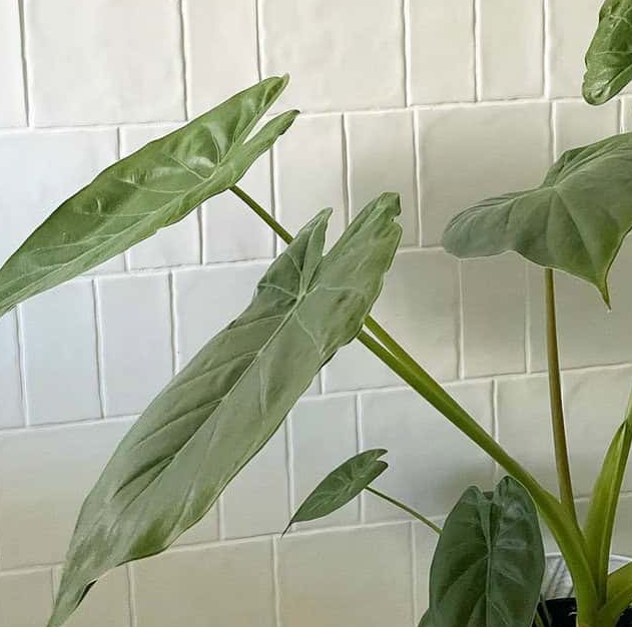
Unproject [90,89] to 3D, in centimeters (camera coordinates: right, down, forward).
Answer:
(-22, -22, 120)

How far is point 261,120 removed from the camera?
4.16 feet

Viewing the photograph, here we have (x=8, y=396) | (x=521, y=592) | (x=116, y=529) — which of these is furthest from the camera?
(x=8, y=396)

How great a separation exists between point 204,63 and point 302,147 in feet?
0.43

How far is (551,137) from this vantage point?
1.29 m

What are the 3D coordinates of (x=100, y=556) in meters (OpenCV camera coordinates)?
(-0.13, 0.14, 0.71)

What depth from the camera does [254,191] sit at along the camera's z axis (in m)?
1.25

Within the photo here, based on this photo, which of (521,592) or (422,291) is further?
(422,291)

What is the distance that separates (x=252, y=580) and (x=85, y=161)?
48 centimetres

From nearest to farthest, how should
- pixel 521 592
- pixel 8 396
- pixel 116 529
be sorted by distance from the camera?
pixel 116 529
pixel 521 592
pixel 8 396

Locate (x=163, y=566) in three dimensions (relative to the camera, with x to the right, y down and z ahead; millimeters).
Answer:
(-162, 269, 1305)

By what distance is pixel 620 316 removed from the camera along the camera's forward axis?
4.42ft

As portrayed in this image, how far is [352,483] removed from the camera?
45.2 inches

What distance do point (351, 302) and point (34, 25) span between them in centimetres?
60

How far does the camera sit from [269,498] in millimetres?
1314

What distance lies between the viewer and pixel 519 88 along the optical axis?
1.28 meters

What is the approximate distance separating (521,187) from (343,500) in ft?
1.31

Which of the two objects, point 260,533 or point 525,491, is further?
point 260,533

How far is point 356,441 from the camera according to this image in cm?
132

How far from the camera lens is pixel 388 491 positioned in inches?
52.7

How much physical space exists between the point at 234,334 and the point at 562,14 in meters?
0.62

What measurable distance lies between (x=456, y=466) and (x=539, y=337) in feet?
0.55

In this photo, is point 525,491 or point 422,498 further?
point 422,498
